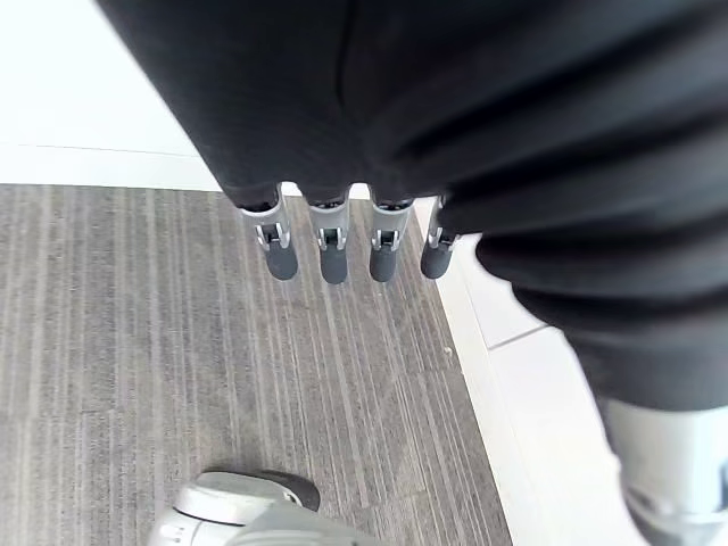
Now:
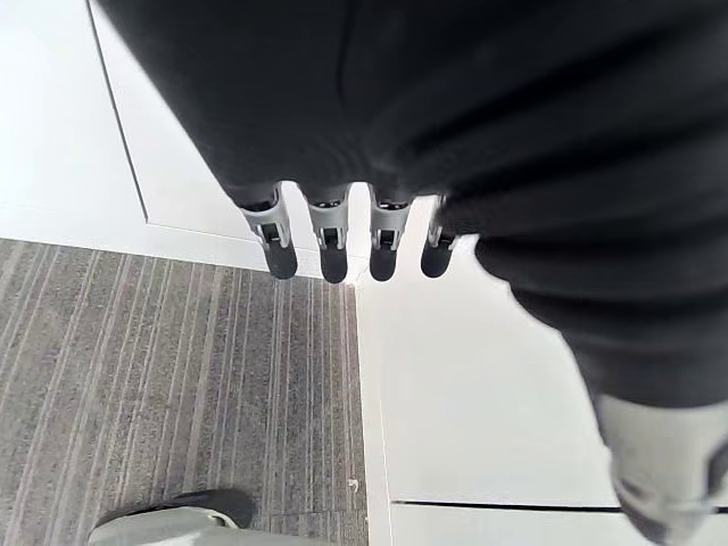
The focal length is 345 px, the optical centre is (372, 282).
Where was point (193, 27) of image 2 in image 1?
on the gripper
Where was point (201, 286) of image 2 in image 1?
[302, 217]
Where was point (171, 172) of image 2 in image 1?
hidden
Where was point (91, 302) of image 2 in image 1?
[226, 235]
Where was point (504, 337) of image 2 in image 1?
hidden
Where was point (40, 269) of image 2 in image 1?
[177, 212]
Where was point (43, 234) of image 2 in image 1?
[171, 183]
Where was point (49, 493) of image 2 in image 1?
[247, 372]
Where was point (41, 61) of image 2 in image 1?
hidden
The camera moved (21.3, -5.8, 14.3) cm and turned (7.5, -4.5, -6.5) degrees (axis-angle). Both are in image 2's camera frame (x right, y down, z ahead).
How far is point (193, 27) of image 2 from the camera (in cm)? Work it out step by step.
Same point in image 1: it moves with the camera, so can't triangulate
Estimated depth ≈ 4.9 cm
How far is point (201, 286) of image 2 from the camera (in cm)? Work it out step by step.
Same point in image 1: (302, 217)
Lens distortion: small
Without the rotation = (302, 217) rotated by (-7.5, 4.5, 6.5) degrees = (336, 258)
Disparity in x = 336 − 201 = 135 px
Pixels from centre = 336 − 372 = -36 px
Depth = (focal length × move right − pixels from centre × move ahead) ÷ disparity = (345 × 21.3 − (-36) × 14.3) ÷ 135 = (7348.5 − (-514.8)) ÷ 135 = 7863.3 ÷ 135 = 58.2 cm
